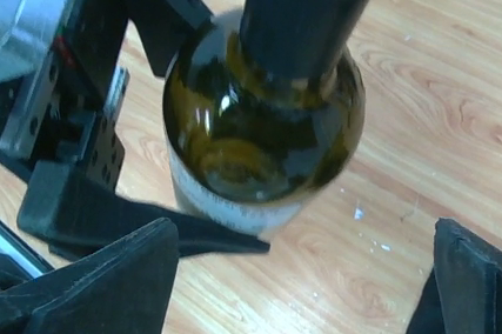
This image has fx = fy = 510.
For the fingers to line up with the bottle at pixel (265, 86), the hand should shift 1.1 cm to the left.
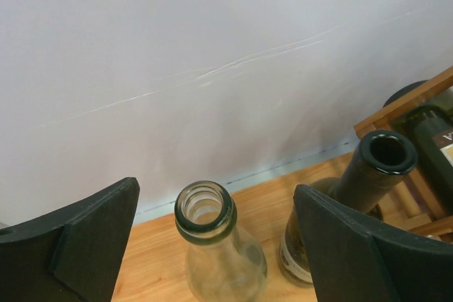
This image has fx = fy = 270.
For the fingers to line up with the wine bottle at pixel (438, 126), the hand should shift 22.8 cm to the right.
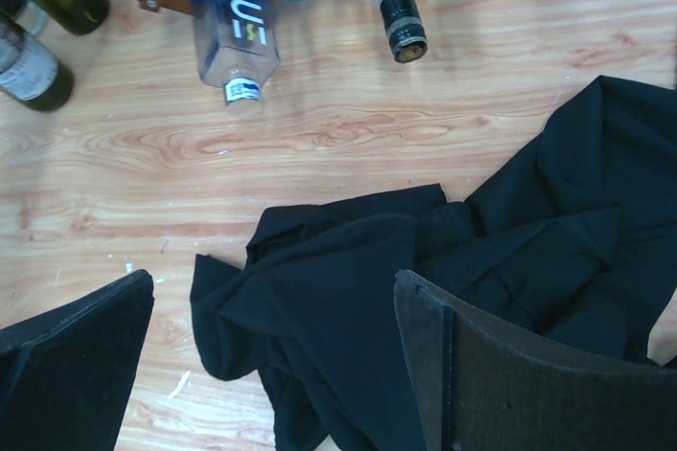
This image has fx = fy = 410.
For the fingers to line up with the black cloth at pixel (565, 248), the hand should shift 20.2 cm to the right.
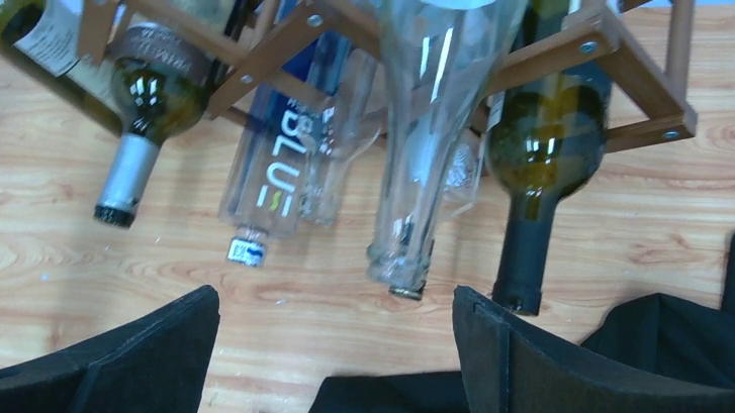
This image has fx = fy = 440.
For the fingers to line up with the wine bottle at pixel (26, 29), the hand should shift 26.6 cm to the left.
